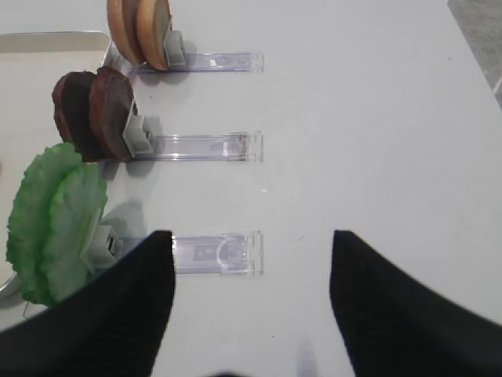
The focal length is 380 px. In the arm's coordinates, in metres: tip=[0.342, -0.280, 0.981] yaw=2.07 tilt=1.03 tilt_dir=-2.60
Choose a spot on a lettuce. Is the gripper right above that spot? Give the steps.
Lettuce: pixel (55, 219)
Spot straight below the gripper: (266, 372)
Error right in the image ≈ -0.121 m
Error up in the image ≈ 0.062 m
Image right, in the arm's axes = (cos(yaw), sin(yaw)) = (cos(2.07), sin(2.07)) = (-0.479, 0.878)
Image up, in the arm's axes = (-sin(yaw), cos(yaw)) = (-0.878, -0.479)
Move = error right · image right + error up · image up = -0.121 · (-0.479, 0.878) + 0.062 · (-0.878, -0.479) = (0.004, -0.136) m
Target = tip + move = (0.342, -0.280) + (0.004, -0.136) = (0.346, -0.416) m
Distance to move = √(0.004² + (-0.136)²) = 0.136 m
Lined up (within 0.02 m)? 0.136 ≥ 0.02, so no
